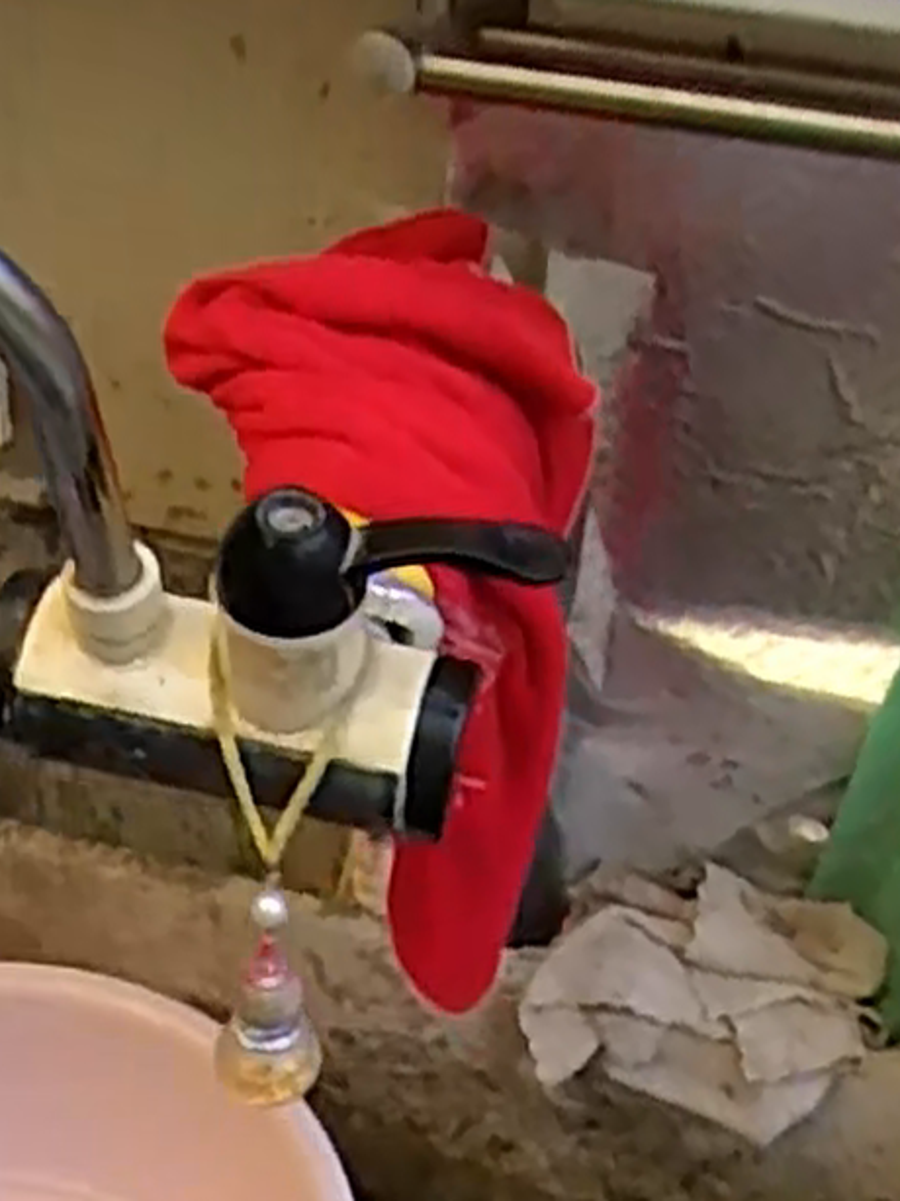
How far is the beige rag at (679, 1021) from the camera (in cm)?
73.4
